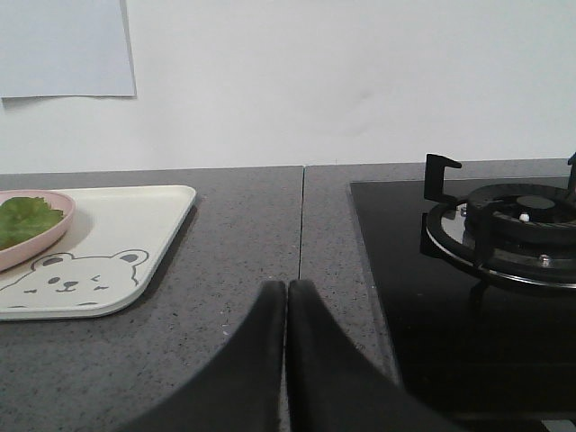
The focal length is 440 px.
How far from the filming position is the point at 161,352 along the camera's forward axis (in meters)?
0.296

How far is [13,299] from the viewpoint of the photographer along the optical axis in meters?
0.359

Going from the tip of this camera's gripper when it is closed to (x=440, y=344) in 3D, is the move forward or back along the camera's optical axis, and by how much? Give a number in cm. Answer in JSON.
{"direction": "forward", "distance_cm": 16.4}

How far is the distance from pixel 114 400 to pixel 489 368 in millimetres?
218

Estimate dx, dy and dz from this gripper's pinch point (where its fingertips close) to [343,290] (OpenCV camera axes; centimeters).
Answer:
(4.3, 4.1, 23.5)

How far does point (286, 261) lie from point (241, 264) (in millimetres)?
41

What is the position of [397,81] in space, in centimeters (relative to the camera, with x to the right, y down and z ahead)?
(15.4, -17.1, 63.7)

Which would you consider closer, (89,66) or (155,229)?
(155,229)

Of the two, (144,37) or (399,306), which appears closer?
(399,306)

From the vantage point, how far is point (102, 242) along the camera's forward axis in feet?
1.479

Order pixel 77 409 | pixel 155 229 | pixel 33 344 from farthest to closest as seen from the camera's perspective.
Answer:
pixel 155 229 → pixel 33 344 → pixel 77 409

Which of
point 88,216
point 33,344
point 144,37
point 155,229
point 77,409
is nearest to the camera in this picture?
point 77,409

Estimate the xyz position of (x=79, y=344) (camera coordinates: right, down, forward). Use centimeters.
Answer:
(-14.3, 9.8, 30.7)

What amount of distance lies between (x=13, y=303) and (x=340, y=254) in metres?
0.273

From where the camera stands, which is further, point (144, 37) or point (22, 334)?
point (144, 37)

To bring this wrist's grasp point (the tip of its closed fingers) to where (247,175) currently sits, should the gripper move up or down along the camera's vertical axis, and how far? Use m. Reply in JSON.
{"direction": "up", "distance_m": 0.068}

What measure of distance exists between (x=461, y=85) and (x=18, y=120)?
65.4 centimetres

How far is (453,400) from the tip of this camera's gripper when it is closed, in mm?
170

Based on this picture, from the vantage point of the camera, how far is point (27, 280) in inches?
15.16

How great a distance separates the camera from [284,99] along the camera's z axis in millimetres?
652

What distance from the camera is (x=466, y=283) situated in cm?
34.8

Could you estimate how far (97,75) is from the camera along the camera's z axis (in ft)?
2.109

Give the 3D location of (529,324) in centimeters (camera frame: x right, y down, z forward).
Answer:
(15.9, 8.2, 29.8)

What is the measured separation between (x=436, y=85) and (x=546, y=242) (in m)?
0.342

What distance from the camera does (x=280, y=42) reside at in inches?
24.53

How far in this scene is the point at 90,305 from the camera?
346 mm
